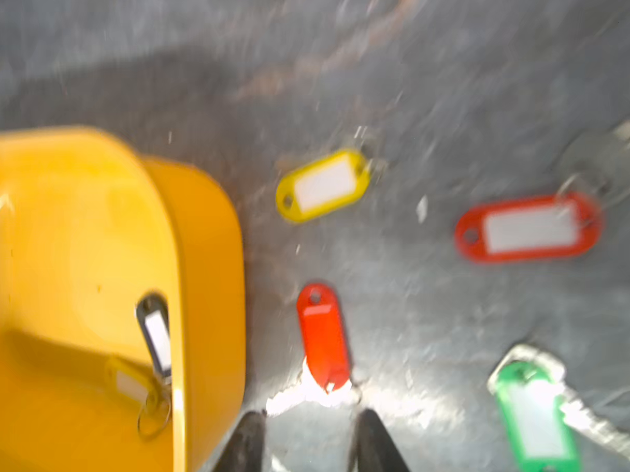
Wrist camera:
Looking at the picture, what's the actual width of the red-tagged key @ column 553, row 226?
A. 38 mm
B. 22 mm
B.
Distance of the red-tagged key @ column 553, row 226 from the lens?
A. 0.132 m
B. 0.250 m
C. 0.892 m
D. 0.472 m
A.
